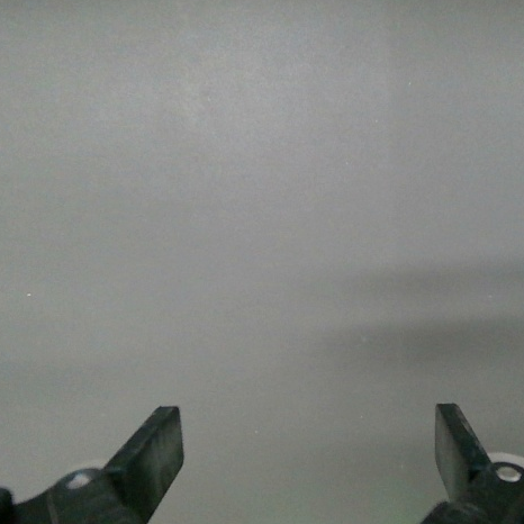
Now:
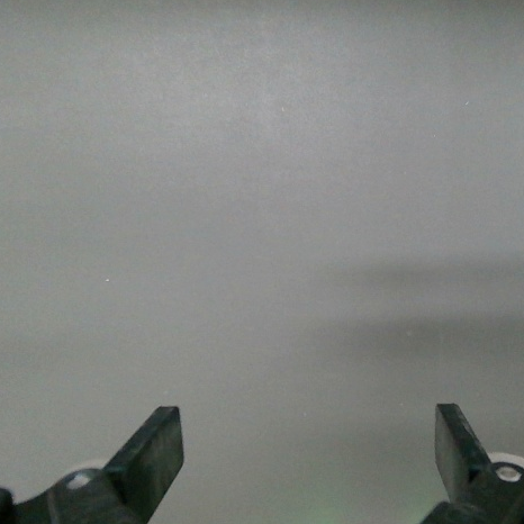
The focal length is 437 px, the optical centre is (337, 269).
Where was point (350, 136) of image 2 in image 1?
[283, 125]
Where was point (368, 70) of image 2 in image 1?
[298, 52]
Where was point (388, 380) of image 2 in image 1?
[343, 391]
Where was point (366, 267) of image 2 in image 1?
[310, 268]
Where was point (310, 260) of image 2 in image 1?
[249, 263]
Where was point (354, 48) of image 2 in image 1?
[282, 29]
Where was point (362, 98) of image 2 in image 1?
[294, 83]
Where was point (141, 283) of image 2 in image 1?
[66, 297]
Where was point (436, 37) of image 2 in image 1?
[370, 13]
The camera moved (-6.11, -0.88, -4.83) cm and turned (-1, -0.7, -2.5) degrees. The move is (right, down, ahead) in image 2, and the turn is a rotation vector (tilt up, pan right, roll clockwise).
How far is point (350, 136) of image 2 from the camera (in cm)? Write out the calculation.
Match in image 1: (283, 125)
Lens distortion: small
Corrected for the turn = (283, 125) rotated by (1, 0.7, 2.5) degrees = (295, 115)
Disparity in x = 295 - 350 = -55 px
Pixels from centre = 295 - 337 = -42 px
Depth = (focal length * move right - pixels from centre * move ahead) / disparity = (437 * (-6.11) - (-42) * (-4.83)) / (-55) = (-2670.07 - 202.86) / (-55) = -2872.93 / (-55) = 52.2 cm
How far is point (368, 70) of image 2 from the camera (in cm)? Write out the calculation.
Match in image 1: (298, 52)
Lens distortion: small
Corrected for the turn = (298, 52) rotated by (1, 0.7, 2.5) degrees = (313, 41)
Disparity in x = 313 - 368 = -55 px
Pixels from centre = 313 - 337 = -24 px
Depth = (focal length * move right - pixels from centre * move ahead) / disparity = (437 * (-6.11) - (-24) * (-4.83)) / (-55) = (-2670.07 - 115.92) / (-55) = -2785.99 / (-55) = 50.7 cm
